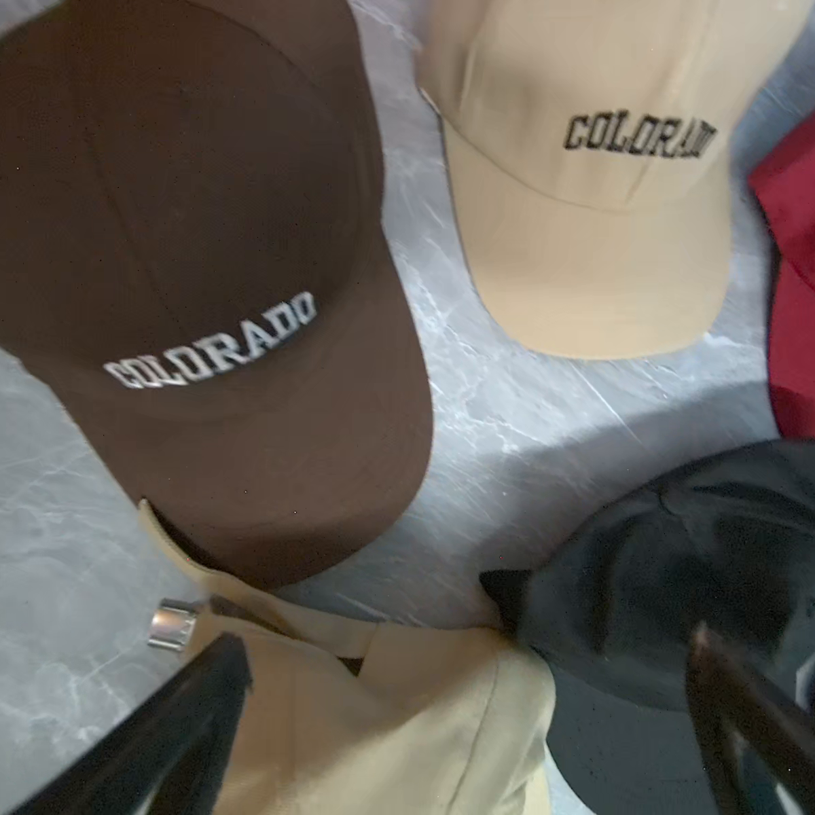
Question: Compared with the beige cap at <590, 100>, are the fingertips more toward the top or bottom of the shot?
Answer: The fingertips are closer to the bottom edge than the beige cap at <590, 100>.

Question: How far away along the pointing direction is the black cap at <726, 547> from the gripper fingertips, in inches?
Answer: Around 4.2 inches forward.

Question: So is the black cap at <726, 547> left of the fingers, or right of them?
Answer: Right.

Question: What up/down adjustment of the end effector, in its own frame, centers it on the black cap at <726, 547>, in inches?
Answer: You'd move 2.9 inches down.

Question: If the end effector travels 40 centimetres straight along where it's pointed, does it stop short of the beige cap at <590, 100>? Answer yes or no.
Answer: No.

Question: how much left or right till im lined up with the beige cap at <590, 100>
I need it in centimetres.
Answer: It comes to 5.4 centimetres to the right.

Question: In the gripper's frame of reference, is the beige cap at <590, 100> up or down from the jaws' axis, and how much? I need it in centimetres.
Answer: It's 10.8 centimetres up.

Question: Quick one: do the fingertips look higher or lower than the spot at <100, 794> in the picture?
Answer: In the picture, the fingertips appear higher than the spot at <100, 794>.

